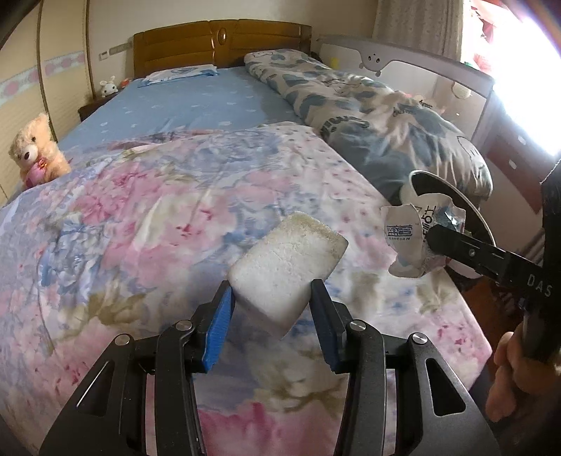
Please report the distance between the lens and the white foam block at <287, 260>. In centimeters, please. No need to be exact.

13 centimetres.

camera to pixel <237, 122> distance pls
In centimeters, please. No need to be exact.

62 centimetres.

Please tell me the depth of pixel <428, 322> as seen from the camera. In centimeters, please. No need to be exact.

15 centimetres.

